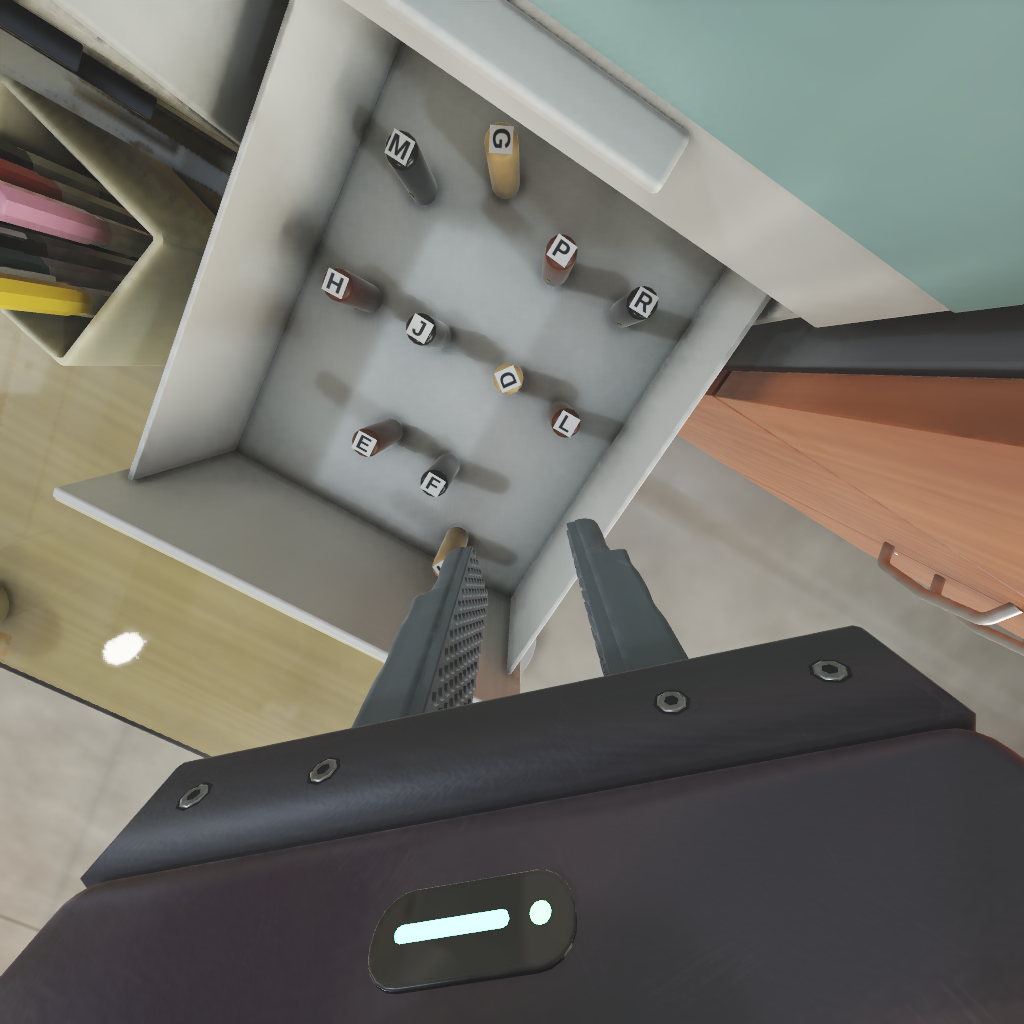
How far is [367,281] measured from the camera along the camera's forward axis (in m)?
0.316

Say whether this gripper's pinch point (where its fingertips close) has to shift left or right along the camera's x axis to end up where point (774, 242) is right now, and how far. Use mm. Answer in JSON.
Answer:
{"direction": "right", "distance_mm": 77}

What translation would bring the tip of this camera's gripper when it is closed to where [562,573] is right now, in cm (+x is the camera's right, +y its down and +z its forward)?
(2.6, 1.9, 10.7)

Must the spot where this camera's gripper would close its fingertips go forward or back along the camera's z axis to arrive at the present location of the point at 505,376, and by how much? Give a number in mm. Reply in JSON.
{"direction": "forward", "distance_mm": 90}

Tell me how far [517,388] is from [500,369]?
0.015 meters

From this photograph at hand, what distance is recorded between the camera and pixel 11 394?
0.360 metres

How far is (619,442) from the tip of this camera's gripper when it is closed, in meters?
0.173

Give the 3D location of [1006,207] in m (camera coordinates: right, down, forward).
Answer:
(0.093, -0.057, 0.088)

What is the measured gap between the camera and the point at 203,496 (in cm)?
28.3

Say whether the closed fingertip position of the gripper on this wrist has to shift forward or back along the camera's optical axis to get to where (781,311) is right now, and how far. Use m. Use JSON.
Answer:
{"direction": "forward", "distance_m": 0.034}

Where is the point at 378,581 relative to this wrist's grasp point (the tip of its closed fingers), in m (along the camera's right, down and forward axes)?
(-0.092, 0.026, 0.120)

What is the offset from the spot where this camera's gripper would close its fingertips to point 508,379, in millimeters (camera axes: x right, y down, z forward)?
(-8, -97, 90)

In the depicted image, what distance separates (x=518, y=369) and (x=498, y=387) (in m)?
0.016

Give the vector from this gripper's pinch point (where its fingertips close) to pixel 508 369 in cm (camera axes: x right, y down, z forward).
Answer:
(-0.8, -10.2, 8.8)

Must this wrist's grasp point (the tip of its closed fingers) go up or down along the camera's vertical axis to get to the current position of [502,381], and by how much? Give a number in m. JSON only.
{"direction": "up", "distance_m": 0.096}

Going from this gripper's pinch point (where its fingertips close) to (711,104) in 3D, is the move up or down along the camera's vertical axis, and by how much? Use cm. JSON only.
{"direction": "up", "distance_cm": 11.2}

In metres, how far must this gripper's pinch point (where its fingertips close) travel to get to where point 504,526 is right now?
0.182

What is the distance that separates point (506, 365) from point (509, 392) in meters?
0.015

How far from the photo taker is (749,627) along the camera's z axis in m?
1.231

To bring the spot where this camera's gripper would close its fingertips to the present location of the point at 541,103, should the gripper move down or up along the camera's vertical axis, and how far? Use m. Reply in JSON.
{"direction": "up", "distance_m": 0.125}
